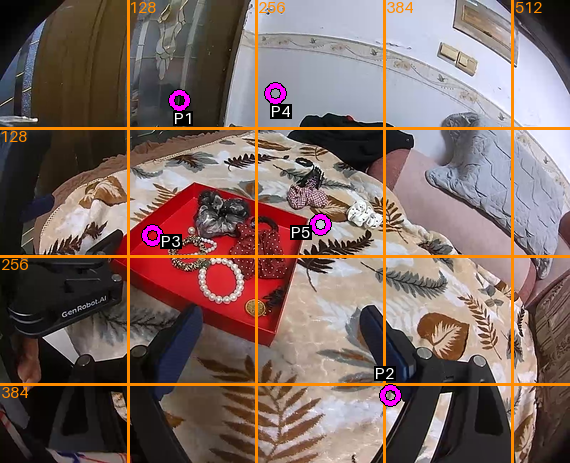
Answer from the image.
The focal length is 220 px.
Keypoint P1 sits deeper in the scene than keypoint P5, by 348 mm.
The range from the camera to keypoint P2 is 195 mm.
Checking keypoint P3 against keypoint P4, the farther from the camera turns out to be keypoint P4.
